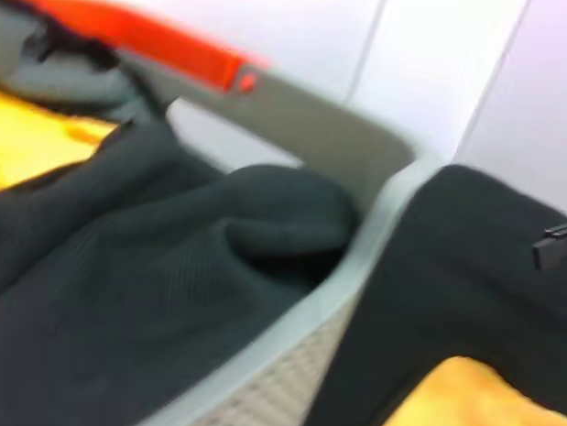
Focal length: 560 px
Order pixel (200, 71) and pixel (415, 38) by distance to the camera: which is closest?
pixel (200, 71)

Which is at less depth: pixel (346, 165) or pixel (554, 97)?
pixel (346, 165)

I'd like the distance from the camera to pixel (218, 201). No need to be exact.
roughly 18 centimeters

Please verify whether the lens is less than 20 centimeters from pixel (245, 127).
no

Distance of pixel (178, 50) from the lens? No need to be exact.
roughly 33 centimeters

Straight-line distance, pixel (245, 127) to pixel (218, 201)? No need to be exact.
roughly 14 centimeters

